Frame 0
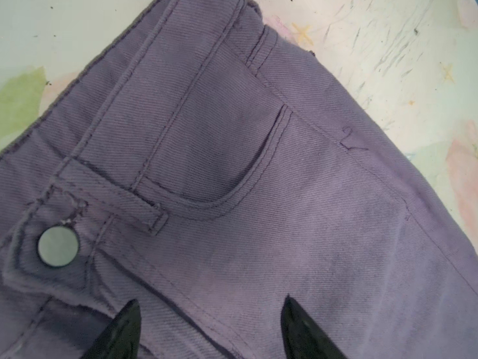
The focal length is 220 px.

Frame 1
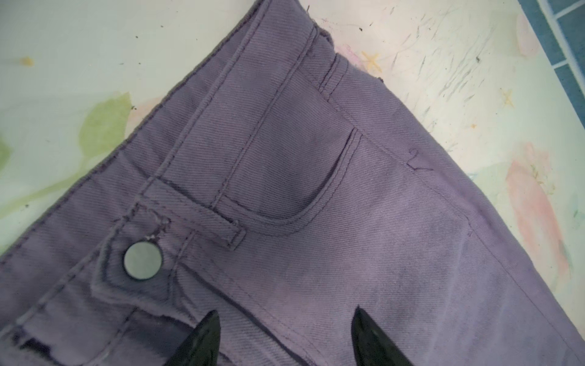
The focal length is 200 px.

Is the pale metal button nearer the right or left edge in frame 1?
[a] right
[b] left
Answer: b
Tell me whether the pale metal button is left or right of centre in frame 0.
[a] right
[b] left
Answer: b
